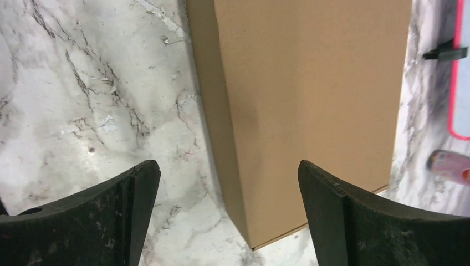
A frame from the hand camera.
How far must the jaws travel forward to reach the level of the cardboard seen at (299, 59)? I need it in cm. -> 7.5 cm
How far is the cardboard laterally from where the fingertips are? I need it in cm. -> 5.2 cm to the right
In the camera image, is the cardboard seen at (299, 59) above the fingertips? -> yes
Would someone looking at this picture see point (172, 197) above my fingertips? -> no
